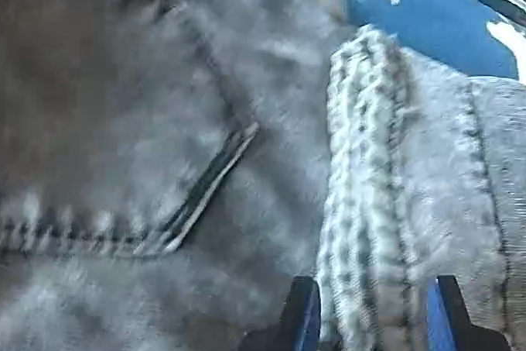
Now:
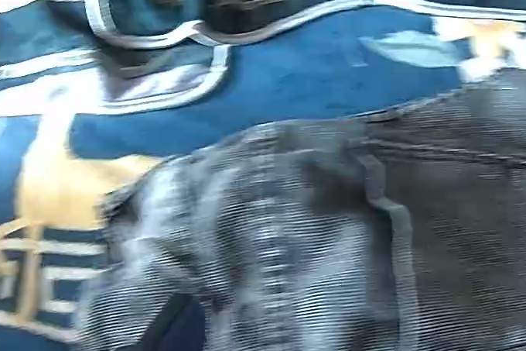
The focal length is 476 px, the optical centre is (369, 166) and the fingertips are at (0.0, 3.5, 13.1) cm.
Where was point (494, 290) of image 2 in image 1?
[23, 125]
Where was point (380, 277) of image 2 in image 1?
out of view
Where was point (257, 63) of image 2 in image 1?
out of view
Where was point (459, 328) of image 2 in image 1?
out of view
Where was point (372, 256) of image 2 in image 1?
out of view
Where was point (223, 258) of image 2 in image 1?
out of view
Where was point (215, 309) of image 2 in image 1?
out of view
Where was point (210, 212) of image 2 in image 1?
out of view
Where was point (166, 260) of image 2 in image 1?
out of view
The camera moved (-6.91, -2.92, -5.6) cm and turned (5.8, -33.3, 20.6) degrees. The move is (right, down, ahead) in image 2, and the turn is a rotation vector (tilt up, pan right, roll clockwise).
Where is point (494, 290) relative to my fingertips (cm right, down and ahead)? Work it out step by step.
In image 1: (23, 125)
Lens distortion: too large to triangulate
Estimated depth ≈ 18.7 cm
Right of the camera ≈ 5.2 cm
Down from the camera ≈ 5.1 cm
Offset = (right, down, depth) - fingertips = (5.2, 5.1, 18.7) - (0.0, 3.5, 13.1) = (5.2, 1.6, 5.6) cm
Between the fingers? no
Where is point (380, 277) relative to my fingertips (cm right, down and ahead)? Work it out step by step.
In image 1: out of view, so can't triangulate
Estimated depth ≈ 17.1 cm
Right of the camera = (x - centre x) · depth / focal length = (380 - 369) · 17.1 / 476 = 0.4 cm
Down from the camera = (y - centre y) · depth / focal length = (277 - 166) · 17.1 / 476 = 4.0 cm
Offset = (right, down, depth) - fingertips = (0.4, 4.0, 17.1) - (0.0, 3.5, 13.1) = (0.4, 0.5, 4.0) cm
Between the fingers? no
